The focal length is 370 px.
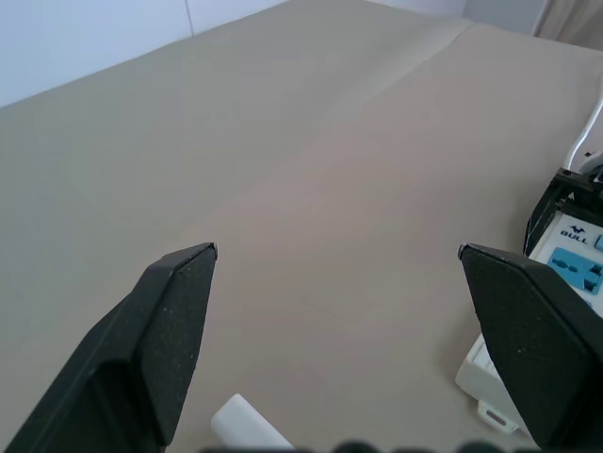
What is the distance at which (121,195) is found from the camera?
38.5cm

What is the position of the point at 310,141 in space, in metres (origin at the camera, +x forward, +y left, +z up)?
(0.436, -0.009, 0.104)

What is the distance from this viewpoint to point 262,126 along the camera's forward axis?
18.28 inches

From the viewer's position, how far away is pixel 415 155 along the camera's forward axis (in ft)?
1.345

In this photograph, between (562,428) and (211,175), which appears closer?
(562,428)

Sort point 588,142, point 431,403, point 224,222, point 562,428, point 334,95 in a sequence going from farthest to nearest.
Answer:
point 334,95, point 588,142, point 224,222, point 431,403, point 562,428

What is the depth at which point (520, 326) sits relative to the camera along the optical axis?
74mm

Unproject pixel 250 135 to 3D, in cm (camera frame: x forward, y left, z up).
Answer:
(45.1, 6.3, 11.4)

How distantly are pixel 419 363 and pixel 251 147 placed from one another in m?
0.295

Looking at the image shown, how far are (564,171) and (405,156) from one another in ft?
0.488

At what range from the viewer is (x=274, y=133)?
0.451 metres

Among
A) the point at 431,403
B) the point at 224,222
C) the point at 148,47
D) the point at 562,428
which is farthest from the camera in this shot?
the point at 148,47

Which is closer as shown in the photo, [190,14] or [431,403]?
[431,403]

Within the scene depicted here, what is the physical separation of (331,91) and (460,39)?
1.017 feet

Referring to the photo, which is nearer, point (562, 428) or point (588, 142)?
point (562, 428)

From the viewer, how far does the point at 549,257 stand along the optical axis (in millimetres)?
252

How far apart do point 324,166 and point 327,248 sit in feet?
0.380

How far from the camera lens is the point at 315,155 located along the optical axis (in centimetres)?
41.6

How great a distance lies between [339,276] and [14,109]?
565mm

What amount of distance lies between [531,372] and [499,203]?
31.9cm

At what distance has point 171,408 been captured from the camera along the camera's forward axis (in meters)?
0.071

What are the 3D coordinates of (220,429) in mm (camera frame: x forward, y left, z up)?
(213, 48, -116)

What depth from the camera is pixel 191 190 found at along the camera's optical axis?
38.5cm
